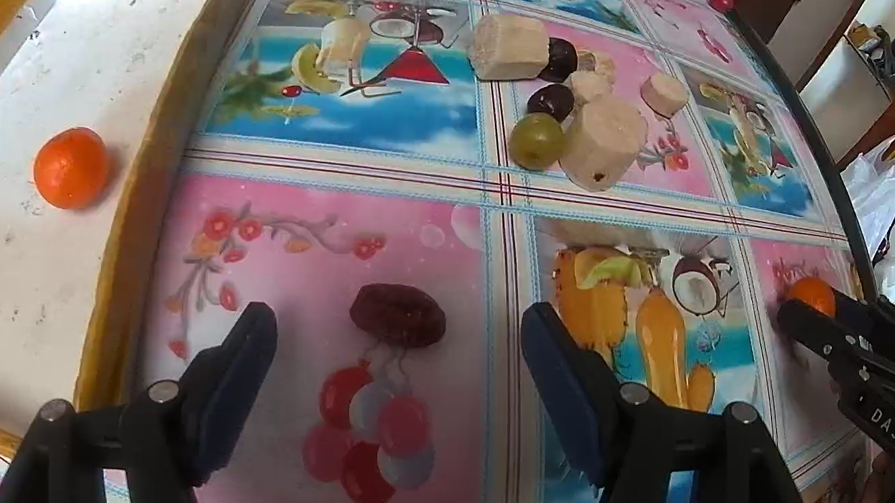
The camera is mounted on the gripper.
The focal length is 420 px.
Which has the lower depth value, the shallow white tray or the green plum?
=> The green plum.
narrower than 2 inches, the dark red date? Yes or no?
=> Yes.
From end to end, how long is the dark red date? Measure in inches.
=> 1.3 inches.
